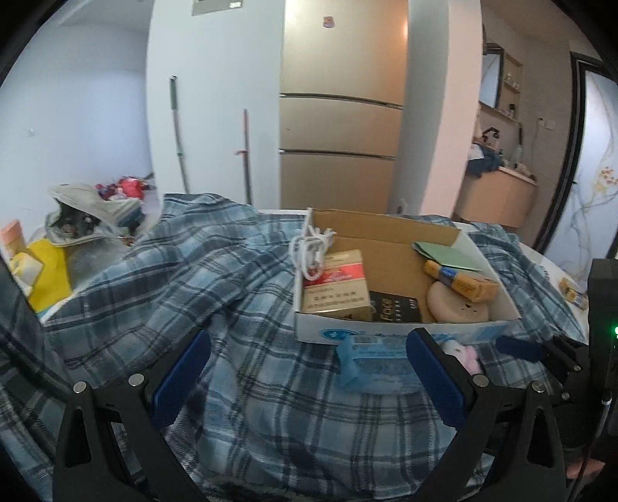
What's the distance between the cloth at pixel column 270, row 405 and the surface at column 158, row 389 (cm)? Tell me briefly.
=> Somewhere around 11.2 centimetres.
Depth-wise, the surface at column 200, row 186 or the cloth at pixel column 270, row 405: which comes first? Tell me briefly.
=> The cloth at pixel column 270, row 405.
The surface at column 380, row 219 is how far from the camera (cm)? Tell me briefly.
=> About 31.5 centimetres.
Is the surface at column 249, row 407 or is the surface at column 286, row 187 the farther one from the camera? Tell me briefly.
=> The surface at column 286, row 187.
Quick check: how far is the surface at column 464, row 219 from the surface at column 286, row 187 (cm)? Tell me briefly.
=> Somewhere around 112.2 centimetres.
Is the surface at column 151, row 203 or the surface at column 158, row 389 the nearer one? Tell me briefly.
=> Looks like the surface at column 158, row 389.
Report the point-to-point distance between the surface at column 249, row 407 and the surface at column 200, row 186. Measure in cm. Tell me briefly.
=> Straight line: 160.1 centimetres.
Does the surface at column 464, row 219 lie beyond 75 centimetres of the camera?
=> Yep.
